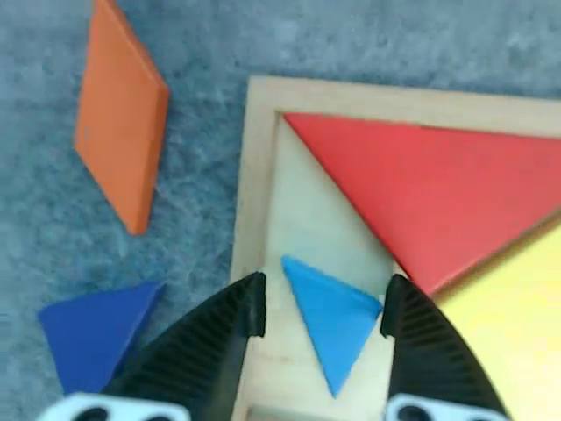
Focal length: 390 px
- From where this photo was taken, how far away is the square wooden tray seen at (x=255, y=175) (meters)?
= 0.120
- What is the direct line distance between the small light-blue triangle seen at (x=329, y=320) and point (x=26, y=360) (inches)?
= 4.7
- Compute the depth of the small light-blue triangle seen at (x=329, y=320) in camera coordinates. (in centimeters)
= 12.3
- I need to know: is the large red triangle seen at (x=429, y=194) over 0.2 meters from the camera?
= nope
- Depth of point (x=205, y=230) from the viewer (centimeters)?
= 13.5
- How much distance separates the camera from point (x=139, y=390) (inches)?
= 3.1
